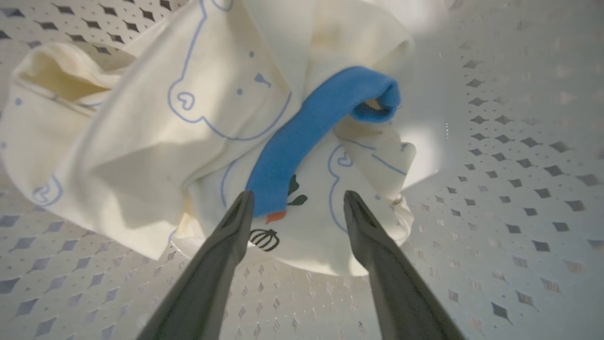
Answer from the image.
[request] Where along the depth axis is pixel (152, 299), counting from the camera in cm?
[reply] ~16.3 centimetres
[request] Identify the one closer to the camera: pixel (420, 248) or pixel (197, 282).
[reply] pixel (197, 282)
[request] what is distance of pixel (49, 62) to the camera
(Unit: cm)
[reply] ~11.6 centimetres
[request] Relative to the camera, is pixel (213, 259) farther off than pixel (492, 324)?
[reply] no
[request] What's the distance from my viewpoint to pixel (458, 270) in cm?
[reply] ~11.6 centimetres
